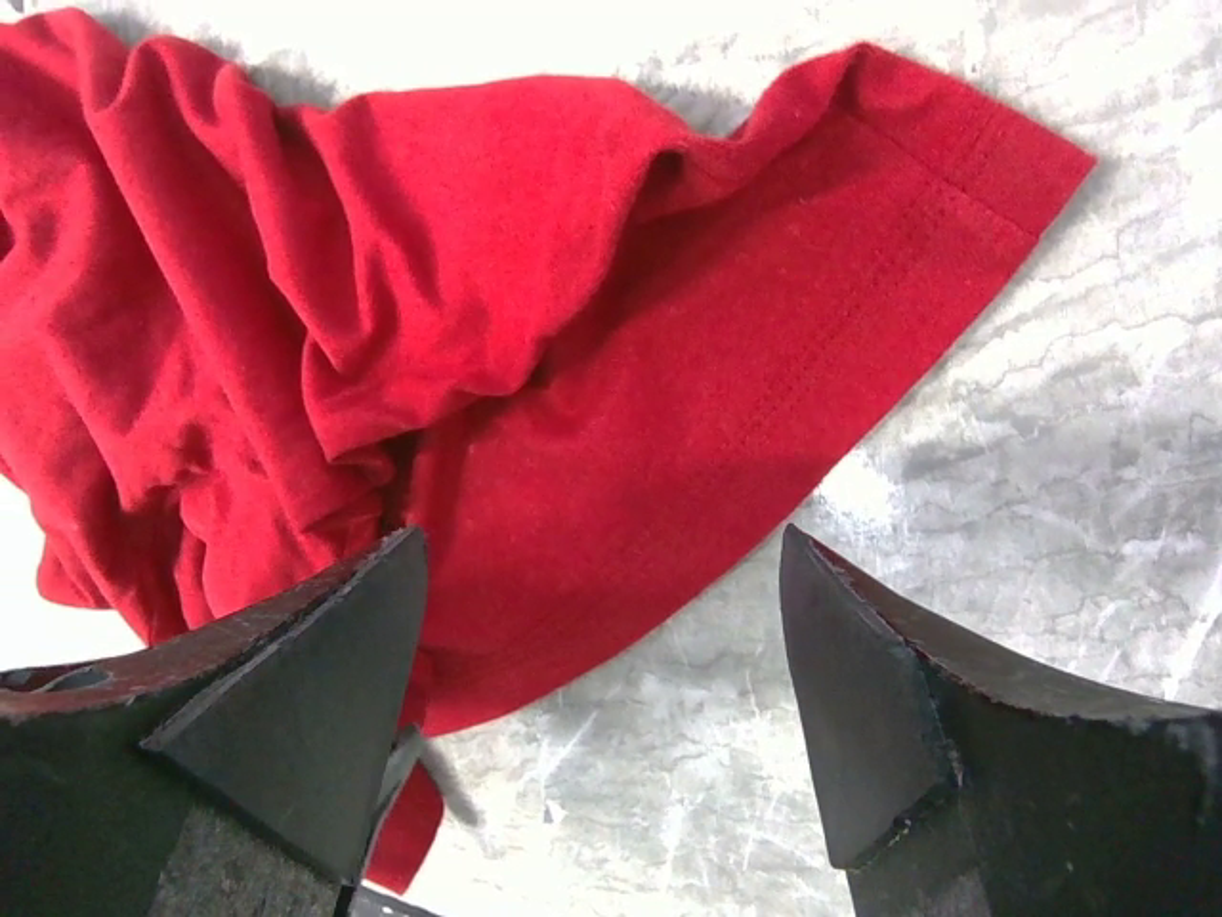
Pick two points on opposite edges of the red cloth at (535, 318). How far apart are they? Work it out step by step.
True span ≈ 19.5 cm
Edge pixels: (519, 704), (546, 79)
Apparent span = √((546 - 519)² + (704 - 79)²) = 626 px
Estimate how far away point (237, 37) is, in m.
0.248
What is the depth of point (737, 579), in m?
0.205
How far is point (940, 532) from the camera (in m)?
0.174
